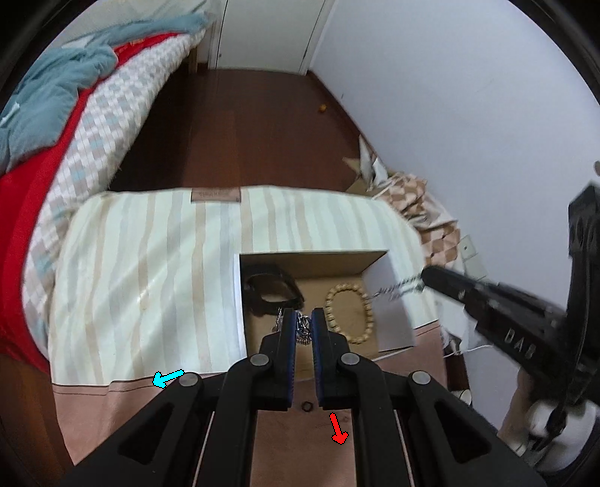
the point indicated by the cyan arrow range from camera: 18 centimeters
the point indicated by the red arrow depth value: 21 centimeters
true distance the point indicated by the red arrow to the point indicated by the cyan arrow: 23 centimeters
